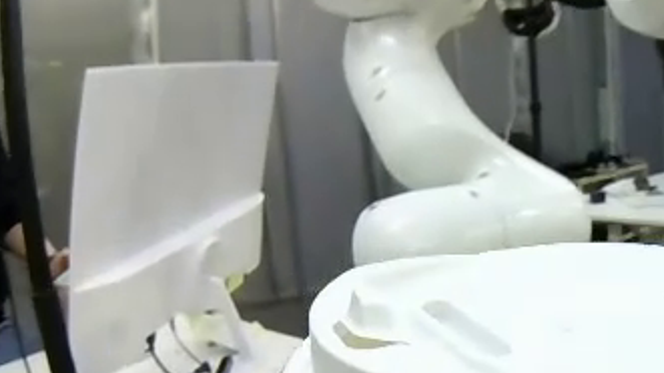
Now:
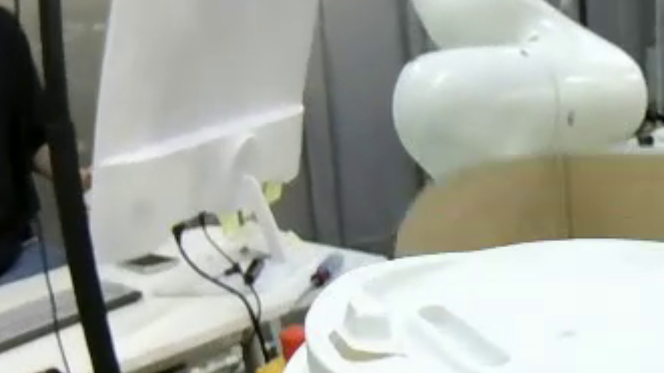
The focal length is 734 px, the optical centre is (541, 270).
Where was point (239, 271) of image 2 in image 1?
[209, 371]
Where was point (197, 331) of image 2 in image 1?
out of view
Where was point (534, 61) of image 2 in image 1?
[484, 202]
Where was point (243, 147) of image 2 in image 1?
[207, 251]
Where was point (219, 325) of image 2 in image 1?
out of view
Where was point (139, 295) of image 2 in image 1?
out of view
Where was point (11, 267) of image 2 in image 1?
out of view
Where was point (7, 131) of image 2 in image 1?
out of view
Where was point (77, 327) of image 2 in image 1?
out of view
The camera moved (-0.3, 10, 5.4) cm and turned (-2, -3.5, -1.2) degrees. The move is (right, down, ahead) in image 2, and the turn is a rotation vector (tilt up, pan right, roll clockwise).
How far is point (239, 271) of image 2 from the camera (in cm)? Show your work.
Same point in image 1: (209, 371)
Lens distortion: too large to triangulate
Depth ≈ 98.4 cm
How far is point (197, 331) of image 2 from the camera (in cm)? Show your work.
Same point in image 1: out of view, so can't triangulate
Depth ≈ 81.0 cm
